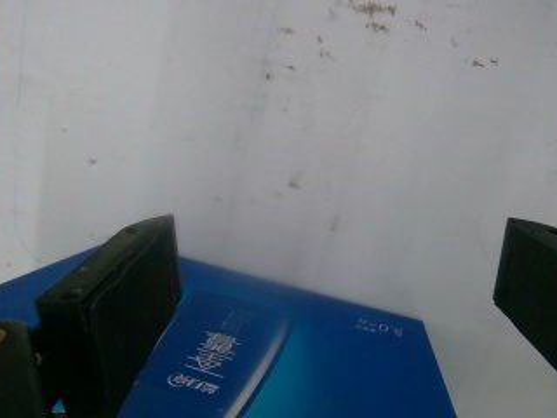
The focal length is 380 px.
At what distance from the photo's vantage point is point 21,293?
0.674ft

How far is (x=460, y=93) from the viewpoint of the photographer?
0.787 feet

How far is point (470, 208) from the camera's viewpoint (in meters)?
0.253

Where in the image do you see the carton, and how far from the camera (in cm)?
[279,366], 19.0 cm

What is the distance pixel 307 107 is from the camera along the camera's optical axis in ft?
0.850

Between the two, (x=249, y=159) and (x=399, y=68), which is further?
(x=249, y=159)

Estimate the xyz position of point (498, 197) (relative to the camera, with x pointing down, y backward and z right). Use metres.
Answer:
(-0.008, -0.248, 0.150)

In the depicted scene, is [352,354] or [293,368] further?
[352,354]

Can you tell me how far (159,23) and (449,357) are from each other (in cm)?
32.1

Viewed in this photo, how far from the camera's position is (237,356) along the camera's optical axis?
0.192 meters

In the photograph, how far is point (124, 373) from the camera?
2.88 inches

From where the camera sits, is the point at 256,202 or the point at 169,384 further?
the point at 256,202

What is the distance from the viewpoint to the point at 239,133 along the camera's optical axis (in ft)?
0.890

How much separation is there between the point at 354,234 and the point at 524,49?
16.1 cm

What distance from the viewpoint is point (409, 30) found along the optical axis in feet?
0.782

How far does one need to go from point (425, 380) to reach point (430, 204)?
0.114 m

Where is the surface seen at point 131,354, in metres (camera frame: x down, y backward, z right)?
(0.029, -0.076, -0.029)

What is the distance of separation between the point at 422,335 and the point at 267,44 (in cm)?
22.3
